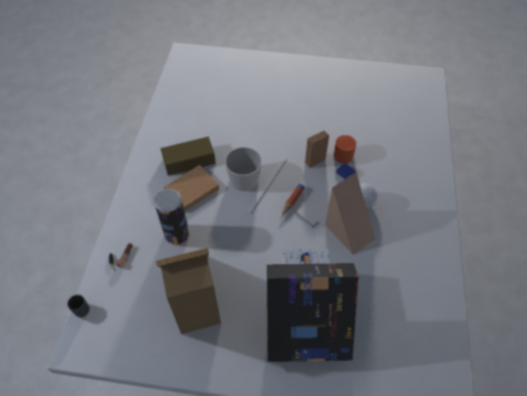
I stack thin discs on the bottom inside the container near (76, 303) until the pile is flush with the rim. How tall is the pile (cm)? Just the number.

3

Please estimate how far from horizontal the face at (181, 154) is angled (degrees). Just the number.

0

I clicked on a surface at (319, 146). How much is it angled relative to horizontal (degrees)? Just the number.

89

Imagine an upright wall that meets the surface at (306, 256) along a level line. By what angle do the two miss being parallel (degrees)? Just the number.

90

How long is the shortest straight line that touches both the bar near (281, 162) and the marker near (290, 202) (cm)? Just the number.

6

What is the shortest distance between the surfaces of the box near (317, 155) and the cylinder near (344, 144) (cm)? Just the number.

2

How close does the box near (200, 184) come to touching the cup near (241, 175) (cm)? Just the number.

3

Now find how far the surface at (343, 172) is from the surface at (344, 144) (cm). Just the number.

6

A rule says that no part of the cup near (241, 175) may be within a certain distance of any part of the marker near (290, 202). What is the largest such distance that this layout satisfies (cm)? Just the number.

8

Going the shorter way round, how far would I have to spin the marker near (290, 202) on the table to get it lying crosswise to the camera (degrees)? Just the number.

59

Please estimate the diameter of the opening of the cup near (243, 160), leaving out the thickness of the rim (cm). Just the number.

8

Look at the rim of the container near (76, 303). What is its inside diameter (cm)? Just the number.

3

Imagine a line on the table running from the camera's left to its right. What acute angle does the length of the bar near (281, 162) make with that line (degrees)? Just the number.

62

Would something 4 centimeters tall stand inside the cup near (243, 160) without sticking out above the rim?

Yes

